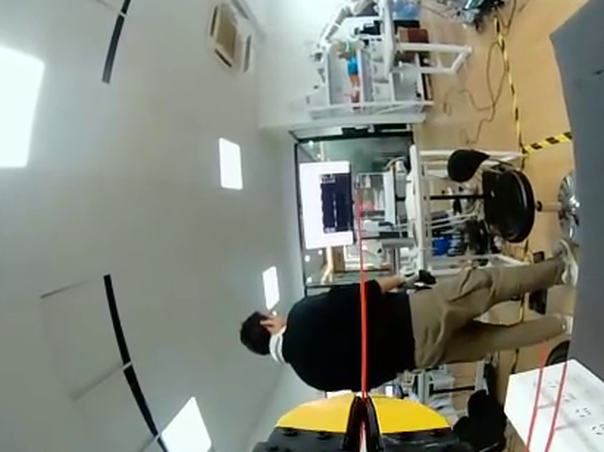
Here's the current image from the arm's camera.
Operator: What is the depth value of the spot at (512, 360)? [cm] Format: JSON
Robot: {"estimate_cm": 172.2}
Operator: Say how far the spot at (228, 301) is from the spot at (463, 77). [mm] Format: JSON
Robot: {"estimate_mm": 3444}
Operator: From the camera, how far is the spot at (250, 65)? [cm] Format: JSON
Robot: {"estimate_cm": 417.4}
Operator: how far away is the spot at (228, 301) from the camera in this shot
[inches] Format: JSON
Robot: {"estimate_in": 134.7}
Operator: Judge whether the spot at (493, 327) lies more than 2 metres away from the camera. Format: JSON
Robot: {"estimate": false}
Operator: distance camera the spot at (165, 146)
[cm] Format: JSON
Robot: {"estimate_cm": 242.5}
